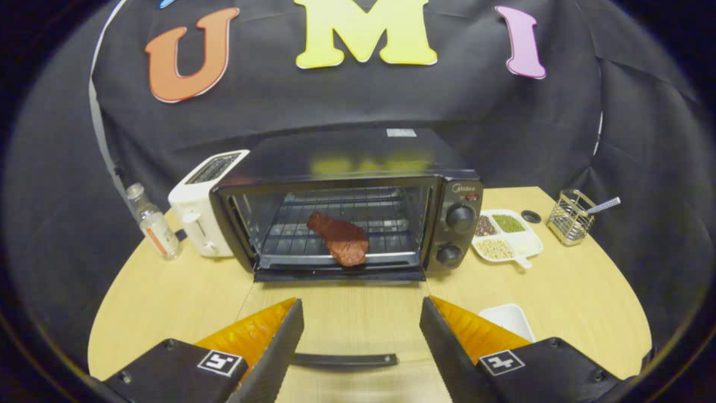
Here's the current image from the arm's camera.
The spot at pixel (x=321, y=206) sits 48 cm from the camera.
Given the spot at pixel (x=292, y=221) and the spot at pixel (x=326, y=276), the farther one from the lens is the spot at pixel (x=292, y=221).
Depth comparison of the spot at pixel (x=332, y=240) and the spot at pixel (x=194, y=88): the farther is the spot at pixel (x=194, y=88).
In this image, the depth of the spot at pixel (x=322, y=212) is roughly 46 cm.
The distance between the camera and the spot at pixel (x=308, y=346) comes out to 25 cm.
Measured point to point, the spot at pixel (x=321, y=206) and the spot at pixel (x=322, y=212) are 2 cm apart.
